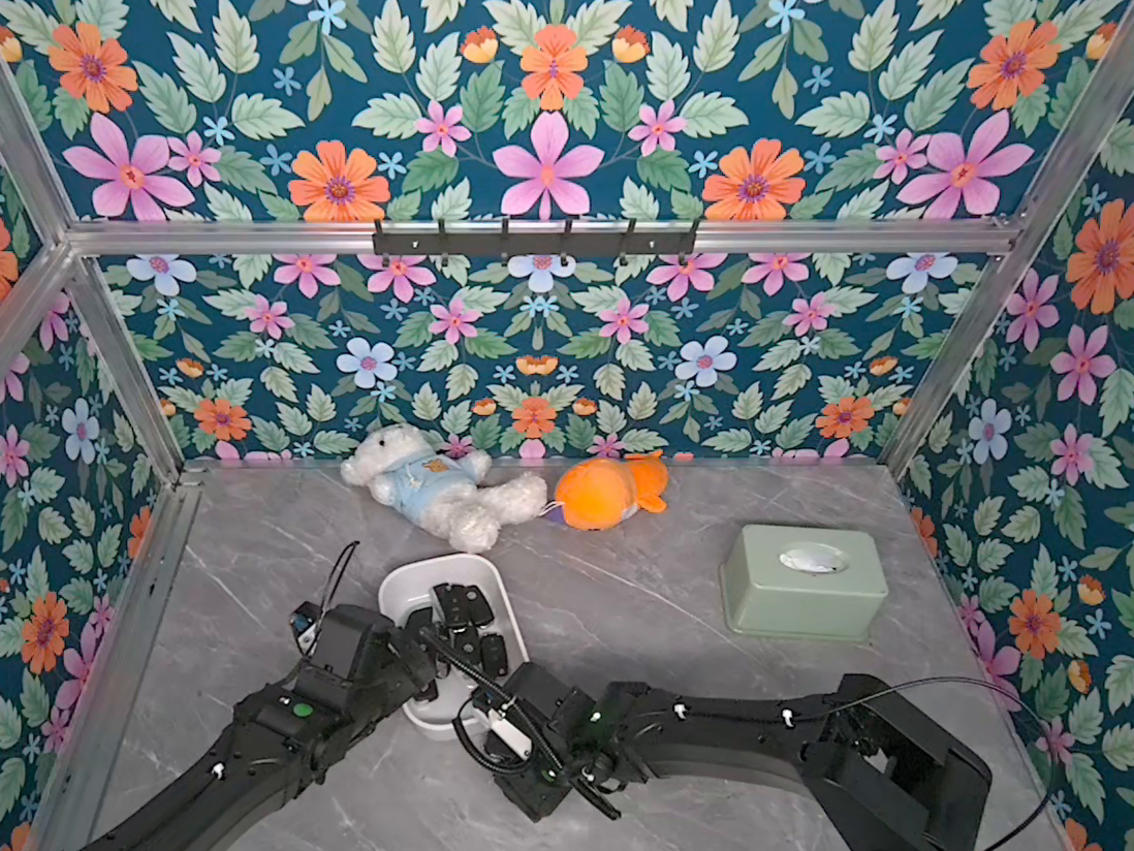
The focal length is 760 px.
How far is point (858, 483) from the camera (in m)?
1.20
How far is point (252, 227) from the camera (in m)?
0.95
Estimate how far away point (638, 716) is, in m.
0.64
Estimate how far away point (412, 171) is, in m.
0.90
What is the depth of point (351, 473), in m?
1.14
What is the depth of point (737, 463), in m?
1.26
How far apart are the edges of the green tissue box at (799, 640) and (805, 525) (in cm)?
15.4
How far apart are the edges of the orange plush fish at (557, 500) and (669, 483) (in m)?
0.18
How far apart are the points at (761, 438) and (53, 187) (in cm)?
104.8
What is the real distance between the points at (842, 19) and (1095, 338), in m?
0.45
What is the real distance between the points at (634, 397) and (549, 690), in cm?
60.1
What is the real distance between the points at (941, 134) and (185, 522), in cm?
113.0
